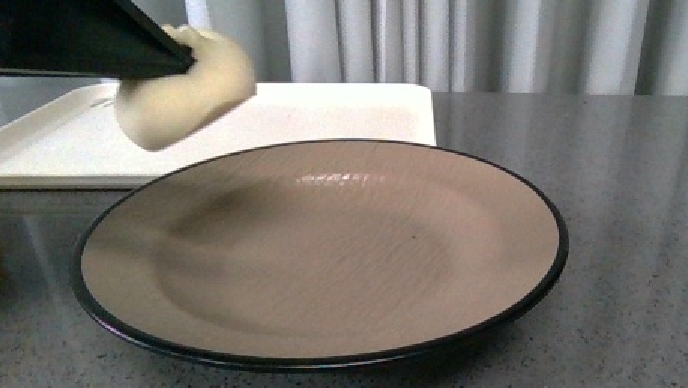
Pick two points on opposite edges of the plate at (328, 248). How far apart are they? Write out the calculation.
True span ≈ 20.9 cm
Opposite edges: (75, 255), (567, 255)
Apparent span = 567 - 75 = 492 px
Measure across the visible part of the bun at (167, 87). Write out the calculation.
True span ≈ 6.3 cm
Opposite edges: (117, 121), (236, 42)
Apparent span = sqrt((236 - 117)^2 + (121 - 42)^2) = 143 px
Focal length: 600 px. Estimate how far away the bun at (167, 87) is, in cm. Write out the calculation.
Depth = focal length * true span / apparent span = 600 * 6.3 / 143 = 26.4 cm
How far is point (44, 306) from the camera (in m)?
0.309
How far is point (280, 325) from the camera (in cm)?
27.1
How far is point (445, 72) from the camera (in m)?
0.684
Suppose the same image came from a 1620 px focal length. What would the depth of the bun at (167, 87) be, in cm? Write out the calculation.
Depth = focal length * true span / apparent span = 1620 * 6.3 / 143 = 71.4 cm
